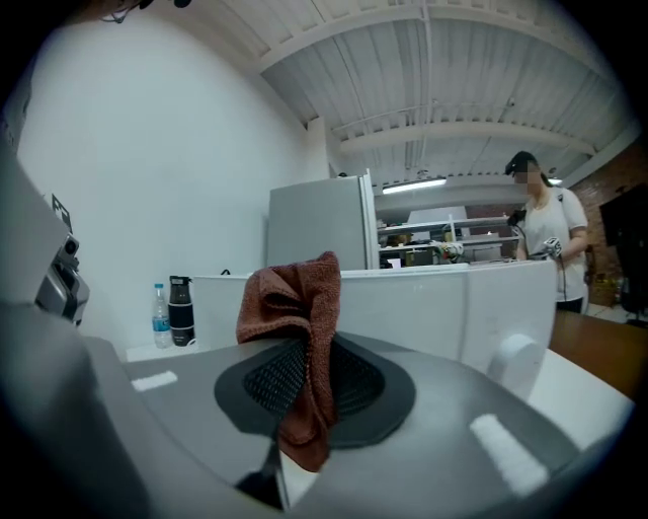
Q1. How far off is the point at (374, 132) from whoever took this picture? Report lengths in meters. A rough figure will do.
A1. approximately 1.8 metres

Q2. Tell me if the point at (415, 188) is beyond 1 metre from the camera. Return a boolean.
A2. true

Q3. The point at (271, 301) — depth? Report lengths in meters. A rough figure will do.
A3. approximately 0.1 metres

